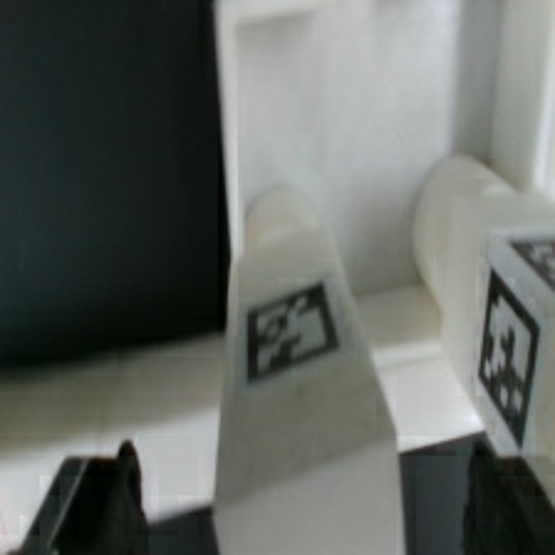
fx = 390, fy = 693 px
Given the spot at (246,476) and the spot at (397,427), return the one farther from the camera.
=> The spot at (397,427).
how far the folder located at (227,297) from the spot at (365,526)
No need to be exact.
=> No folder in view, so I can't say.
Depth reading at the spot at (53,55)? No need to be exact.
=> ~13 cm.
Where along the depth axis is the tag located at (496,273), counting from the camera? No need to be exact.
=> ~11 cm.
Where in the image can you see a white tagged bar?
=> (303,372)
